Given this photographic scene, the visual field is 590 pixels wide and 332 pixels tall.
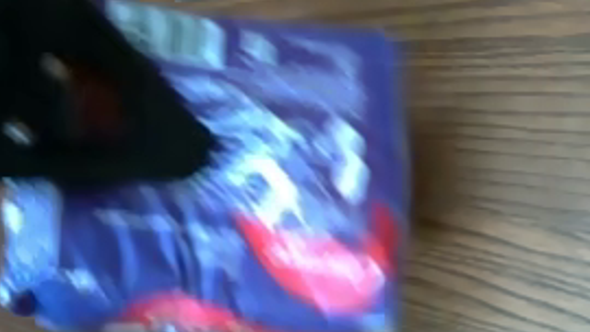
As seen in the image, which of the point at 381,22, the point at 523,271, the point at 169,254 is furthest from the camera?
the point at 381,22

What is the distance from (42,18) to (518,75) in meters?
0.233

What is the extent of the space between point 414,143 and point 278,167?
13.6 cm

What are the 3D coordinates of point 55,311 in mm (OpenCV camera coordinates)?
(-76, 48, 252)

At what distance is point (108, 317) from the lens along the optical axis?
9.97 inches

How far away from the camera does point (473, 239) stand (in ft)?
1.132

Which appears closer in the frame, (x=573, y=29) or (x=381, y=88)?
(x=381, y=88)

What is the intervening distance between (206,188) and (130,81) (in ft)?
0.149

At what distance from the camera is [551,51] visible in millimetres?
349

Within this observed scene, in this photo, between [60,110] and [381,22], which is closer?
[60,110]

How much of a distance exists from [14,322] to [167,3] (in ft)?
0.759

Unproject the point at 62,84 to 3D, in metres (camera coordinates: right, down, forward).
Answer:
(-0.067, -0.024, 0.231)

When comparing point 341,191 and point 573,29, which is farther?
point 573,29

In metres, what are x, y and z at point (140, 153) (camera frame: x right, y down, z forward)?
(-0.048, -0.004, 0.248)

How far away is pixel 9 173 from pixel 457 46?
0.239 m

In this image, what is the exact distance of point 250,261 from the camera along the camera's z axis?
0.851ft

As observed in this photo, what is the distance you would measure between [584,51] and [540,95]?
31 mm

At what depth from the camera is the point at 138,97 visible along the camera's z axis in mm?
245

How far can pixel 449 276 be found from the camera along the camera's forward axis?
0.347 metres

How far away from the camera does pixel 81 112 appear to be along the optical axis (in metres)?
0.237

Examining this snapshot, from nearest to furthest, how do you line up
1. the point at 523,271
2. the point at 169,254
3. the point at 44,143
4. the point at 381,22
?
the point at 44,143
the point at 169,254
the point at 523,271
the point at 381,22

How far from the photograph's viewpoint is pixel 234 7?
0.476 metres

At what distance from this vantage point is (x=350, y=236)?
0.256 metres
